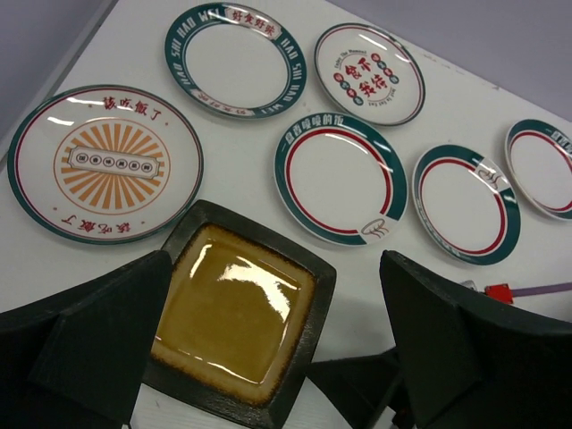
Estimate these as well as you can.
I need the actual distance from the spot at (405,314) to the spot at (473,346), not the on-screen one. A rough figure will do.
0.04 m
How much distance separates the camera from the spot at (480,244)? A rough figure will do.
0.52 m
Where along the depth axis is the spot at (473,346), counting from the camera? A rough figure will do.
0.08 m
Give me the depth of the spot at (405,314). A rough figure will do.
0.12 m
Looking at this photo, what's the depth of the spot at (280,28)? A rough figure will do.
0.52 m
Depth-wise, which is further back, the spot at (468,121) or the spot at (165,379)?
the spot at (468,121)
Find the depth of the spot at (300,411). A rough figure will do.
0.38 m
